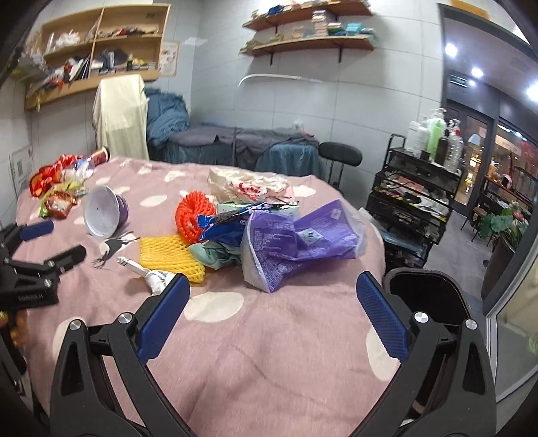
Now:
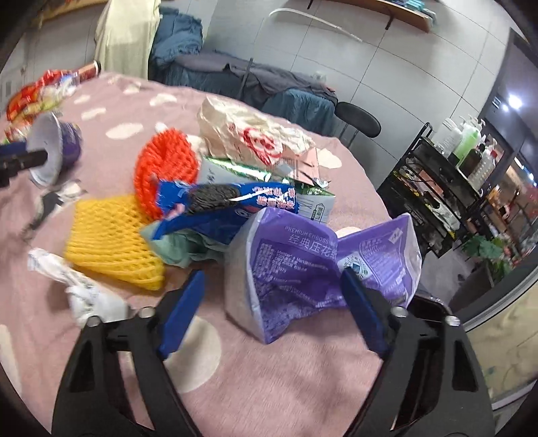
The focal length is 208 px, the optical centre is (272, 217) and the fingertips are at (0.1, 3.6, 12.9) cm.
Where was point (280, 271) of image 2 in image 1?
[267, 242]
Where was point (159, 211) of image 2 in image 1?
[198, 235]
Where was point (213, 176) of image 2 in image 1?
[225, 210]
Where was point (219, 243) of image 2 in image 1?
[235, 248]
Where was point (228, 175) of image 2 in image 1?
[234, 208]
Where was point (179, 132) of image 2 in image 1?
[200, 192]
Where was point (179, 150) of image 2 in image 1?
[202, 202]
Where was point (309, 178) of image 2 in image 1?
[283, 202]
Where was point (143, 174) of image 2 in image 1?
[183, 218]
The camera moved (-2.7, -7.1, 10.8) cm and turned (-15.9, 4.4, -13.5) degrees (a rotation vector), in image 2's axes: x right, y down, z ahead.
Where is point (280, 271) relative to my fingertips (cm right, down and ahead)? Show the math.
Match in image 1: (267, 242)
Lens distortion: small
Without the rotation = (267, 242) rotated by (15.9, -4.4, 13.5) degrees = (252, 181)
Shift in y = 181 − 271 = -90 px
Pixels from centre = 181 − 217 = -36 px
Depth = (focal length × move down − pixels from centre × move ahead) / shift = (208 × (-7.1) − (-36) × 10.8) / (-90) = (-1476.8 − (-388.8)) / (-90) = -1088 / (-90) = 12.1 cm
Right of the camera = (x − centre x) × depth / focal length = (280 − 272) × 12.1 / 208 = 0.5 cm
Down from the camera = (y − centre y) × depth / focal length = (271 − 217) × 12.1 / 208 = 3.1 cm
From the fingertips = (right, down, depth) − fingertips = (0.5, 3.1, 12.1) − (0.1, 3.6, 12.9) = (0.4, -0.5, -0.8) cm
Would closing now pinch that exact spot? yes
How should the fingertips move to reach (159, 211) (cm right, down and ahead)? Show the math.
Match in image 1: (198, 235)
Lens distortion: significant, but it mostly cancels in the depth
Without the rotation = (198, 235) rotated by (15.9, -4.4, 13.5) degrees = (182, 156)
Shift in y = 156 − 211 = -55 px
Pixels from centre = 156 − 217 = -61 px
Depth = (focal length × move down − pixels from centre × move ahead) / shift = (208 × (-7.1) − (-61) × 10.8) / (-55) = (-1476.8 − (-658.8)) / (-55) = -818 / (-55) = 14.9 cm
Right of the camera ≈ -9.1 cm
Down from the camera ≈ -0.4 cm
From the fingertips = (right, down, depth) − fingertips = (-9.1, -0.4, 14.9) − (0.1, 3.6, 12.9) = (-9.2, -4.0, 2.0) cm
Would closing now pinch that exact spot? no
